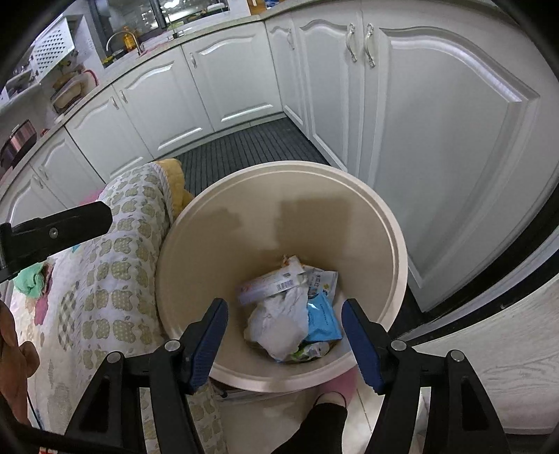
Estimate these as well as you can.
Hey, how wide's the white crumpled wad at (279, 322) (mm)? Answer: Approximately 99 mm.
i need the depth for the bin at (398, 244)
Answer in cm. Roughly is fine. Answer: Estimated at 18 cm.
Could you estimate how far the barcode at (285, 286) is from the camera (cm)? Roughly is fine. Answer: Depth: 37 cm.
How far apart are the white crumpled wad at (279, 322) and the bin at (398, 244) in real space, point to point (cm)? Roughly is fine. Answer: Roughly 23 cm.
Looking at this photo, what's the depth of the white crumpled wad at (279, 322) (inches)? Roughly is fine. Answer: 13 in or so.
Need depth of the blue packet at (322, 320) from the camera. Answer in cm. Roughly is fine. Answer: The blue packet at (322, 320) sits about 34 cm away.
